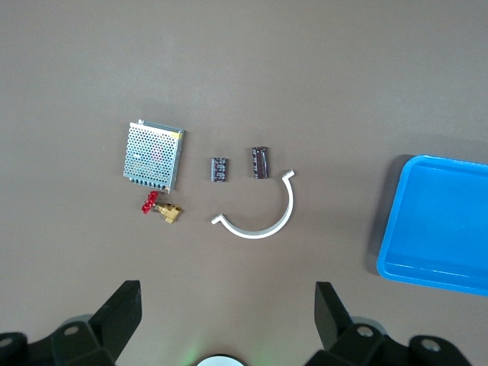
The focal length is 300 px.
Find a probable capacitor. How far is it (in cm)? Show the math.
Location: (260, 152)
Edge pixels: (260, 146), (260, 178)
Size in the image = 178 − 146 = 32 px
True size ≈ 6.3 cm
Depth = focal length × true size ÷ size in the image = 300 × 6.3 ÷ 32 = 59.1 cm
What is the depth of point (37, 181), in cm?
64.6
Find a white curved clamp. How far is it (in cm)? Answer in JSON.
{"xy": [268, 232], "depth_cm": 61.4}
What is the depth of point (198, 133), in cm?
60.4
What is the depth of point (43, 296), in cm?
70.6
